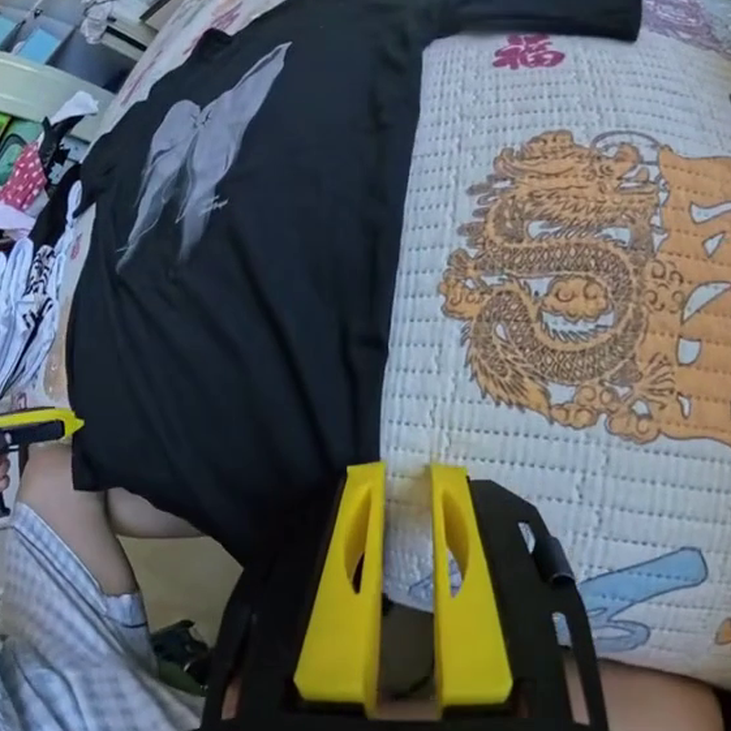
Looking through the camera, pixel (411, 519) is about 17.5 centimetres away.
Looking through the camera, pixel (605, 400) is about 14.2 centimetres away.
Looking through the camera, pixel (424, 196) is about 20.9 centimetres away.
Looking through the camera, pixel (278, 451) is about 22.5 centimetres away.
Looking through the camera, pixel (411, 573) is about 17.5 centimetres away.
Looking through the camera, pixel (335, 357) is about 21.2 centimetres away.
